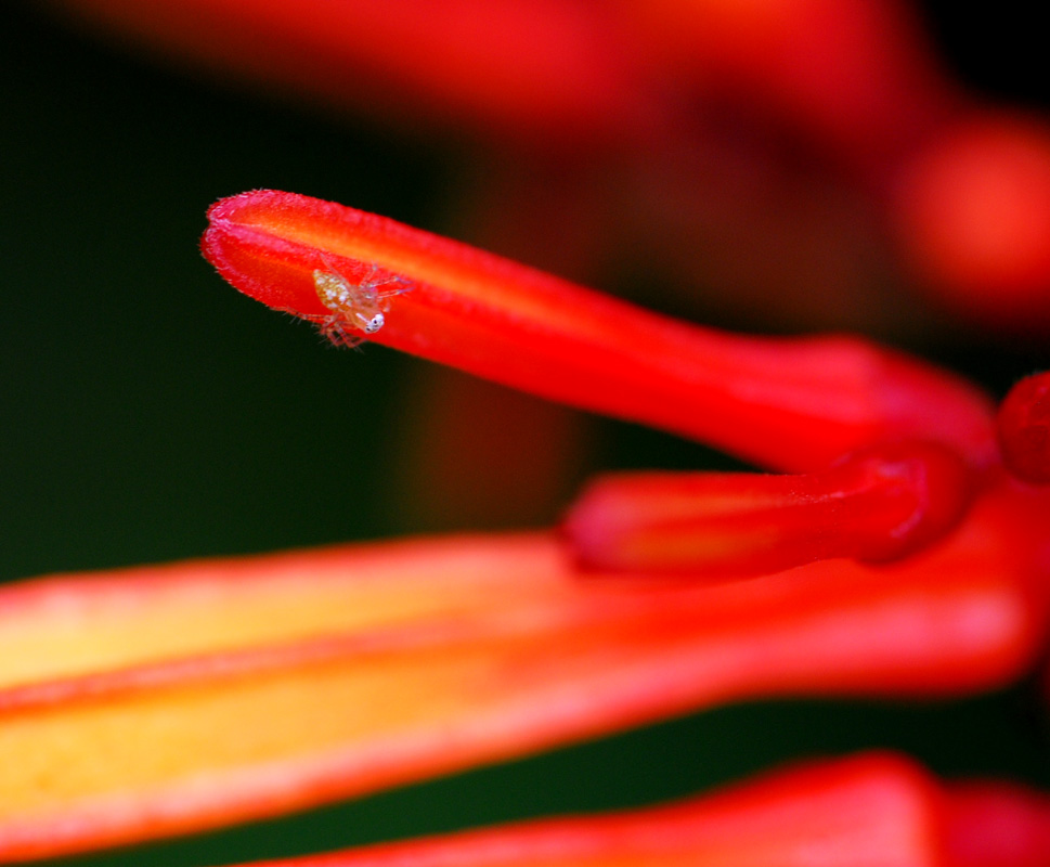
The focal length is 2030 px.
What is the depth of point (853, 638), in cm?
5.5
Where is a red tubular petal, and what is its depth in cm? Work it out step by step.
Location: (598, 343)
Opposite edges: (208, 234), (994, 451)
Apparent size = √((994 - 208)² + (451 - 234)²) = 815 px
Actual size ≈ 1.9 cm
Distance from the camera = focal length × actual size / apparent size = 2030 × 1.9 / 815 = 4.7 cm
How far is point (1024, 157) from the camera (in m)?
0.063
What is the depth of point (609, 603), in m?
0.055
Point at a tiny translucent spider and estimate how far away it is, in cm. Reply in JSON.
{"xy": [354, 303], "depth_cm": 4.4}
